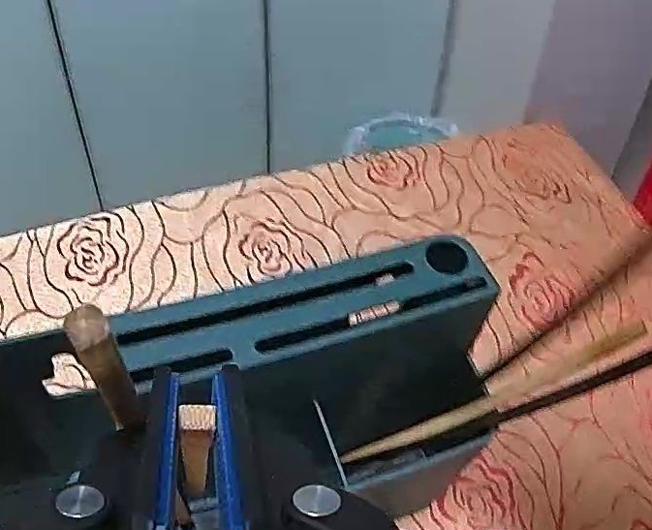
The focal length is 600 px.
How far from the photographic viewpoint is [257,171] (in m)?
1.265

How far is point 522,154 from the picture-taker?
555mm

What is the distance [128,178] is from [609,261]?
968 millimetres

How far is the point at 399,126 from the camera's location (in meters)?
1.261

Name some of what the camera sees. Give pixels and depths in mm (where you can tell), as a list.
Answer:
- light wooden utensil (196,432)
- dark green utensil holder (237,335): 214 mm
- brown wooden handle (104,364)
- rose-patterned table (625,519): 339 mm

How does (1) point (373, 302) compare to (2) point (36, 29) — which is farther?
(2) point (36, 29)

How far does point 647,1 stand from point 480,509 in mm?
915

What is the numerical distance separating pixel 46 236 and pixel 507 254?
0.374 meters

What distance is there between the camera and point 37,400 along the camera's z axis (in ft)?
0.719

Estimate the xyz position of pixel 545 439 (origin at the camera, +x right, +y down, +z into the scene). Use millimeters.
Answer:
(153, 116, 374)

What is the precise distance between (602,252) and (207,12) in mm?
763

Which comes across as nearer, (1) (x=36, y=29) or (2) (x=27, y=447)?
(2) (x=27, y=447)

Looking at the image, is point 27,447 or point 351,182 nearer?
point 27,447

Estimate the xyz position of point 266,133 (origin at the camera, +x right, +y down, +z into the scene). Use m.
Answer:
(-0.116, -0.268, 1.195)

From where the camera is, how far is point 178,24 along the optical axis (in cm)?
94.5

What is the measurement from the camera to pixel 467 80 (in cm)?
114.0

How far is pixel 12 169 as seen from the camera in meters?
1.051

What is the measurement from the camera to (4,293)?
0.408 meters
